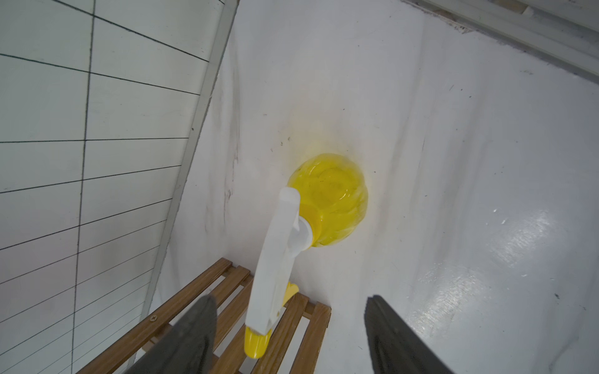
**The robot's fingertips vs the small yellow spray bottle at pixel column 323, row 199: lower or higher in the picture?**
Lower.

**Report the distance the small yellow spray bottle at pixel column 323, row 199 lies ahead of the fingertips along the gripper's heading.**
Approximately 0.095 m.

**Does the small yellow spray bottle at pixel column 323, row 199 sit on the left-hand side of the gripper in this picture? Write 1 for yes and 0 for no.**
0

